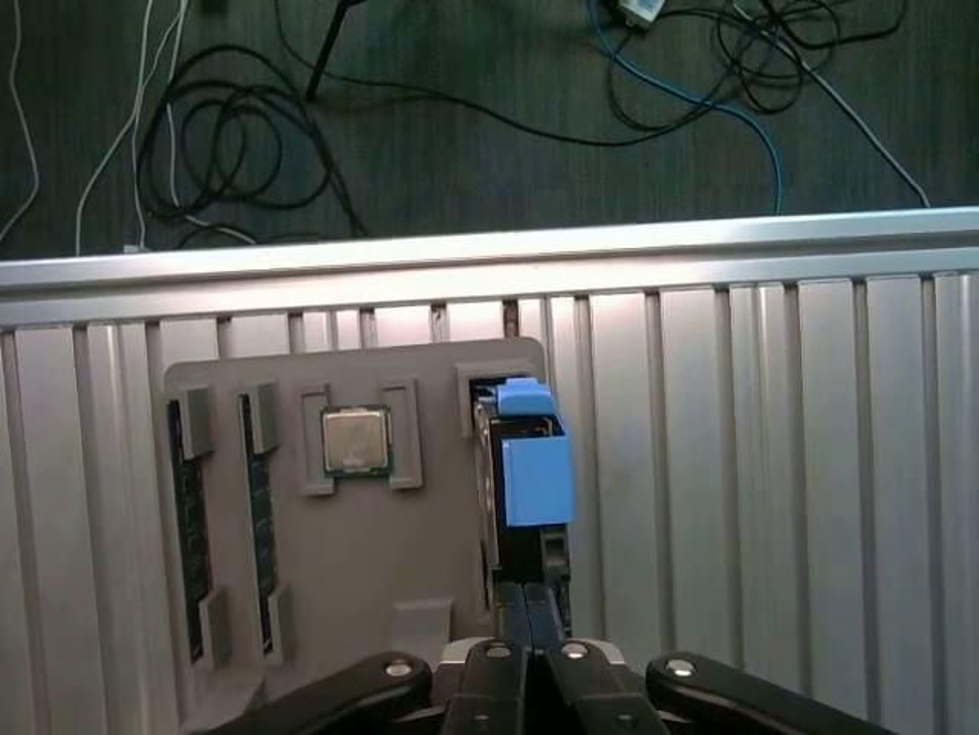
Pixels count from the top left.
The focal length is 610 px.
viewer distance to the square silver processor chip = 12.5 inches.
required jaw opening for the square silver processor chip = 1.3 inches.
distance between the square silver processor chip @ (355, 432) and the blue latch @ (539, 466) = 6.3 inches.
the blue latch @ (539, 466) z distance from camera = 7.1 inches.
